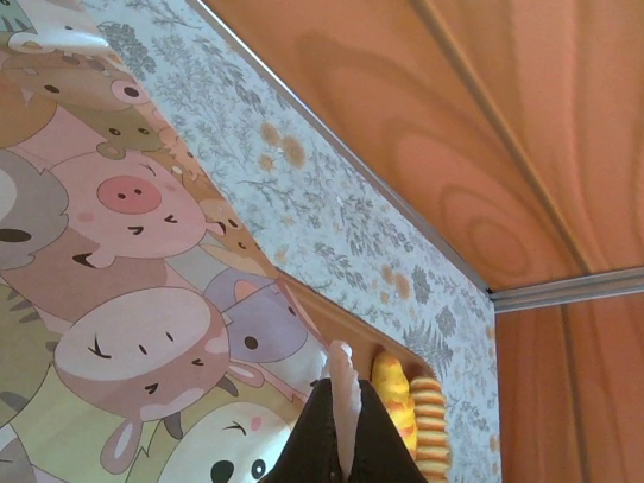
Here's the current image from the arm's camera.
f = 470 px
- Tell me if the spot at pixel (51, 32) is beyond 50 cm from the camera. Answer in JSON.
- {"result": false}
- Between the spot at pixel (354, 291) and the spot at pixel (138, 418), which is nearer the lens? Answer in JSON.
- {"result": "spot at pixel (138, 418)"}
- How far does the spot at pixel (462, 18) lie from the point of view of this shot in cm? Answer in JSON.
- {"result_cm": 50.1}
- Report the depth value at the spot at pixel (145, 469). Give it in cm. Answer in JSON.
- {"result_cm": 15.1}
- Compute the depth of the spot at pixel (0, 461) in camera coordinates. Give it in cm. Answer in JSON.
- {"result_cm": 13.3}
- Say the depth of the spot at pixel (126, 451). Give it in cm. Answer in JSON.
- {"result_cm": 15.1}
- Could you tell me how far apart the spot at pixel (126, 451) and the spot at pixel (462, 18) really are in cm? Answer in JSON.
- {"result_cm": 51.7}
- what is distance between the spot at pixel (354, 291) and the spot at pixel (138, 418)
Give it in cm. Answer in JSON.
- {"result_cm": 43.8}
